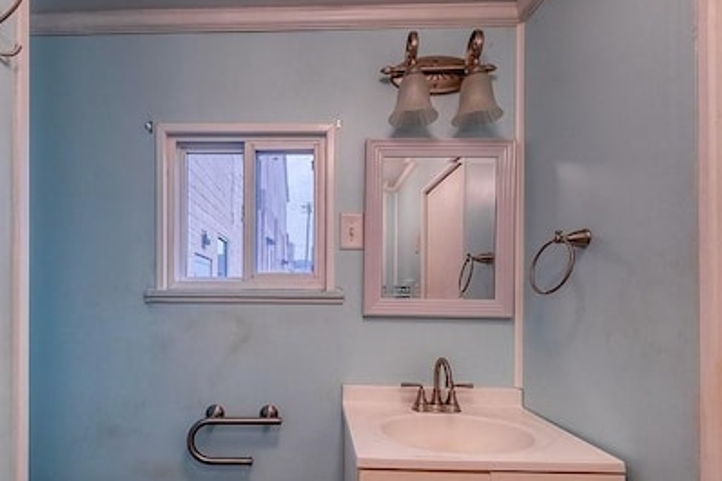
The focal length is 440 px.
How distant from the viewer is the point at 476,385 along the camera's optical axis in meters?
1.53

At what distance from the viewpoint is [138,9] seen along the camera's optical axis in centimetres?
154

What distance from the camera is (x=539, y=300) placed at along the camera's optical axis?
1.48 m

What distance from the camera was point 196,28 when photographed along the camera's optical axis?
1565mm

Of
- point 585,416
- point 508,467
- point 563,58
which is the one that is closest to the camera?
point 508,467

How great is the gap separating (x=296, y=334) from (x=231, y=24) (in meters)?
1.11

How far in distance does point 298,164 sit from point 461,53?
67 cm

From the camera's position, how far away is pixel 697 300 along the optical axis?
35.4 inches

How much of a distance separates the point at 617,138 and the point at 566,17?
0.47m

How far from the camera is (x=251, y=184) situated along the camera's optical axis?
1.55 m

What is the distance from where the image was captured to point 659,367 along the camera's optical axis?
0.97 metres

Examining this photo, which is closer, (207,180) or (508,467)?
(508,467)

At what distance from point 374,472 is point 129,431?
973 millimetres

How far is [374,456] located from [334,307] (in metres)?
0.65

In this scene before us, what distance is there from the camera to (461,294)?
1572 millimetres

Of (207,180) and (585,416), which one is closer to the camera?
(585,416)

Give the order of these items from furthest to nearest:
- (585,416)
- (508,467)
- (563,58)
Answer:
(563,58)
(585,416)
(508,467)

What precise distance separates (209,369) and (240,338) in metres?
0.16

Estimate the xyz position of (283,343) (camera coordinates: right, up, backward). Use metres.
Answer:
(-0.29, -0.37, -1.48)

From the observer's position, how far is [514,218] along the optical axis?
1609 millimetres

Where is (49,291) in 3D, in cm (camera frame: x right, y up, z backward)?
(-112, -18, -139)

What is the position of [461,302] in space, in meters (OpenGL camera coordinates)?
(0.33, -0.23, -1.56)

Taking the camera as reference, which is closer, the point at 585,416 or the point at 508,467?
the point at 508,467
